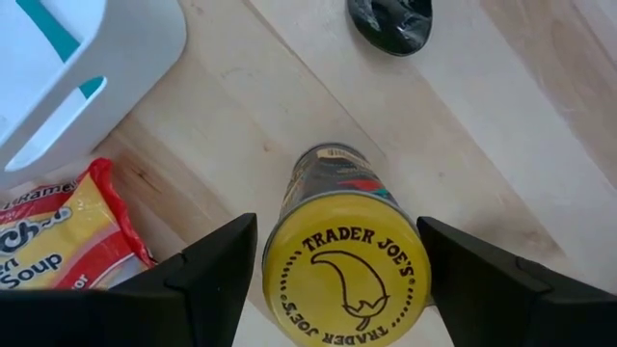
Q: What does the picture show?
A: A black two-fingered gripper is around a yellow-lidded Trader Joe's container on a wooden surface, with a soup packet and a white plastic container nearby.
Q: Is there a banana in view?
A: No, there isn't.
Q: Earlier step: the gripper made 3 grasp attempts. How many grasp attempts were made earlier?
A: The gripper made 3 grasp attempts.
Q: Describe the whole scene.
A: A black gripper is positioned around a jar with a yellow Trader Joe's lid on a light wooden surface. To the left are a red and yellow soup packet and part of a white plastic container with a handle opening. A shiny black object sits near the top edge.
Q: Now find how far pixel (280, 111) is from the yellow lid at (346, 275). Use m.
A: around 0.119 metres
